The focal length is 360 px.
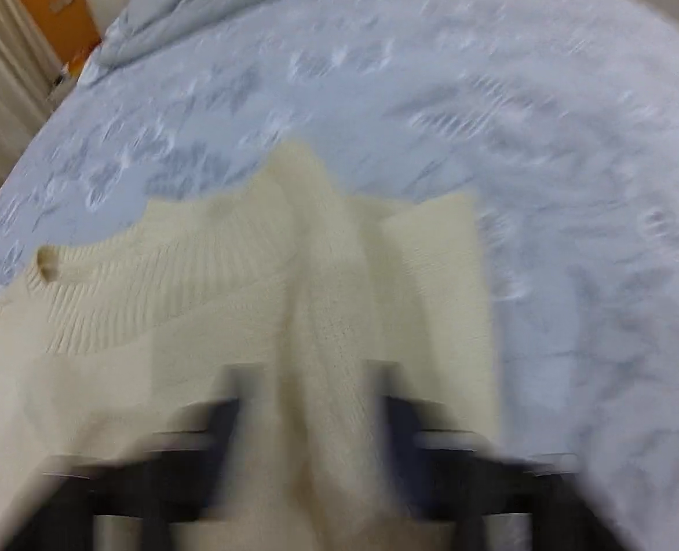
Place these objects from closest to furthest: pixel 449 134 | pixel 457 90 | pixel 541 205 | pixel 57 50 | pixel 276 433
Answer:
1. pixel 276 433
2. pixel 541 205
3. pixel 449 134
4. pixel 457 90
5. pixel 57 50

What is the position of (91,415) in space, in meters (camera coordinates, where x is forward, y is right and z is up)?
(0.160, -0.143, -0.082)

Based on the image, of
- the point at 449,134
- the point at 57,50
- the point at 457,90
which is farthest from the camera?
the point at 57,50

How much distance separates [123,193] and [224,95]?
0.17 metres

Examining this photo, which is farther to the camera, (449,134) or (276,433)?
(449,134)

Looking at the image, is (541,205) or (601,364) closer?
(601,364)

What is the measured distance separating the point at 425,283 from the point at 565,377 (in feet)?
0.27

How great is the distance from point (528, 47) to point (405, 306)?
0.37 metres

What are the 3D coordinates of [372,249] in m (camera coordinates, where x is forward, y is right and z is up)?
(0.171, 0.016, 0.013)

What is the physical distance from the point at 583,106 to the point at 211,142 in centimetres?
34.9

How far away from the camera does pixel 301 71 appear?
1.178ft

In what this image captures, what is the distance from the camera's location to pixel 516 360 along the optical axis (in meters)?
0.15

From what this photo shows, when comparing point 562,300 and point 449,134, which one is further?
point 449,134

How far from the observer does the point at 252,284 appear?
18.1 centimetres

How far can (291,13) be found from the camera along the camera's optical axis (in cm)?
55.7

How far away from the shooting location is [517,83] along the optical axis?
0.27m

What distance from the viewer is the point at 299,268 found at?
0.17 metres

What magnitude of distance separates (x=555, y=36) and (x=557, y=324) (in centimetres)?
41.3

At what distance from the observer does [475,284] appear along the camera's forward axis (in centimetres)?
16.3

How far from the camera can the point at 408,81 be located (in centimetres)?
29.6

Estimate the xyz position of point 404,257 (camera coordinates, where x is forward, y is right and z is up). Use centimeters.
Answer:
(17.0, 3.1, 0.9)

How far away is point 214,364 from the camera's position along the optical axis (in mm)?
163

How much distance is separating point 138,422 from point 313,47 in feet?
1.50
